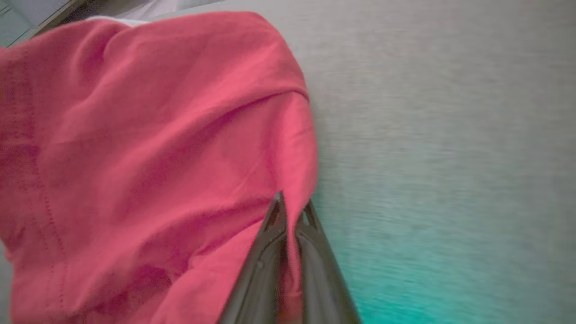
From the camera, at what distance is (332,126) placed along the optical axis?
0.137m

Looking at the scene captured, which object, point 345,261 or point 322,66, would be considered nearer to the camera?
point 345,261

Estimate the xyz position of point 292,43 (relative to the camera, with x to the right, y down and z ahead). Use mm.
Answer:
(3, -119, 191)

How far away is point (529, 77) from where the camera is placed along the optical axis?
0.125m

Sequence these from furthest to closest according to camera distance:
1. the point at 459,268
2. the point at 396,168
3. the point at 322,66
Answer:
the point at 322,66, the point at 396,168, the point at 459,268

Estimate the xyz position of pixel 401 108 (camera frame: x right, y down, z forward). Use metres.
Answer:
(0.068, -0.043, 0.132)

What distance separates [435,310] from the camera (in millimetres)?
88

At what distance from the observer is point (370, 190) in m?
0.114

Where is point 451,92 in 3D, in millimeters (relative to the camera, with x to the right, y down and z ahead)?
(98, -53, 131)

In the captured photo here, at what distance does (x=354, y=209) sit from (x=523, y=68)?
0.142 metres

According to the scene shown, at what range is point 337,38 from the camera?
0.181 m

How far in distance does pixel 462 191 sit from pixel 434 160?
0.064ft

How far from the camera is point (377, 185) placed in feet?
0.376

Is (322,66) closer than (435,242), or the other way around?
(435,242)

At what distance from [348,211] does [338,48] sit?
5.32 inches

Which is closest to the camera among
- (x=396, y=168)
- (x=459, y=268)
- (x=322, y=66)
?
(x=459, y=268)

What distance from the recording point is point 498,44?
0.470 ft

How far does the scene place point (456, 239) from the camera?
0.318ft

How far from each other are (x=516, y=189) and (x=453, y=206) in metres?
0.031

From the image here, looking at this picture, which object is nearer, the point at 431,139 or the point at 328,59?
the point at 431,139

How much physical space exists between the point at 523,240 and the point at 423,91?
0.094m

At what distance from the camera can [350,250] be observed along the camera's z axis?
0.105 metres

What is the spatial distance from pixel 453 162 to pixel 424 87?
5.6cm
